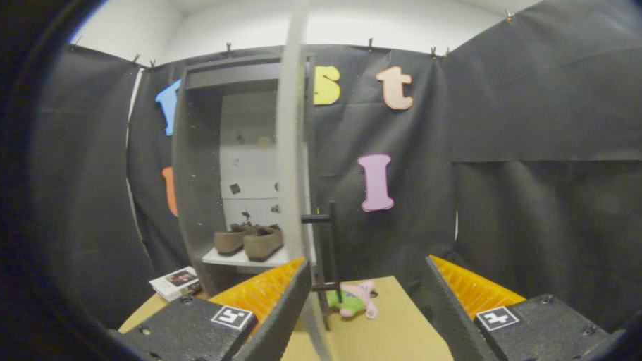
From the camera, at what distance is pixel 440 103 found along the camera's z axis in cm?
105.3

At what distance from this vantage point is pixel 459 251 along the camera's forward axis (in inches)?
41.55

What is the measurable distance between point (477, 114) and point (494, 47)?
38.9cm

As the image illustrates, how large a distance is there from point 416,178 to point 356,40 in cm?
94.1

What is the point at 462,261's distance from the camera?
1.024m

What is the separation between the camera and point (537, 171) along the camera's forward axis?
1.848ft

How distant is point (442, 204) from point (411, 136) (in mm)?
446

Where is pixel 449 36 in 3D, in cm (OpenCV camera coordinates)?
(74.0, -104.3, 99.4)

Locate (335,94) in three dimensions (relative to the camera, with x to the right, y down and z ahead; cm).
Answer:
(5.6, -49.1, 107.5)

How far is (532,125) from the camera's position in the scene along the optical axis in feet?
1.797

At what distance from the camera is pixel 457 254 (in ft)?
3.491

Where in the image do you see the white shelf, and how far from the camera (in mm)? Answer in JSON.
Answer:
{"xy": [244, 259], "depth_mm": 609}

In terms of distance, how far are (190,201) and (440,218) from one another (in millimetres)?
1151

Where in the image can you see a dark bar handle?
(332, 247)

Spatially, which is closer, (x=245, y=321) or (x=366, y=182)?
(x=245, y=321)

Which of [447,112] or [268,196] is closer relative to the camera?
[268,196]

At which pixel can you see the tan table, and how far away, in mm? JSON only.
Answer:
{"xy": [392, 338], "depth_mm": 537}

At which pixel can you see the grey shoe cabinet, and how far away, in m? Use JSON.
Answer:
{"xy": [194, 176], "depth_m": 0.648}

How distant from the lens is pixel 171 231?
3.565ft

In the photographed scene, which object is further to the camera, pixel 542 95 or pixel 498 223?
pixel 498 223

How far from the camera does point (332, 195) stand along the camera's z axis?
1.111 metres

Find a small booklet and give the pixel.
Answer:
(175, 282)
